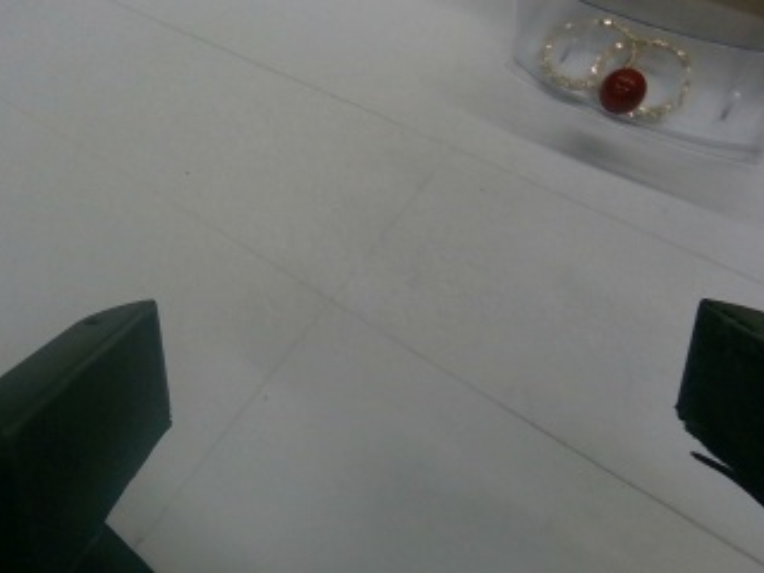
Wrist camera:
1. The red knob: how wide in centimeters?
1.6
